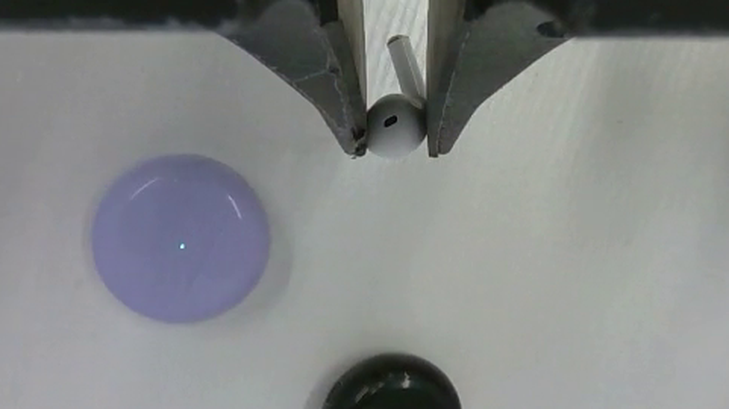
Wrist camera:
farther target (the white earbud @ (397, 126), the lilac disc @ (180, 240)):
The lilac disc
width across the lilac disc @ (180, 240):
4.7 cm
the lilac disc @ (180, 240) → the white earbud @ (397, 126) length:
7.1 cm
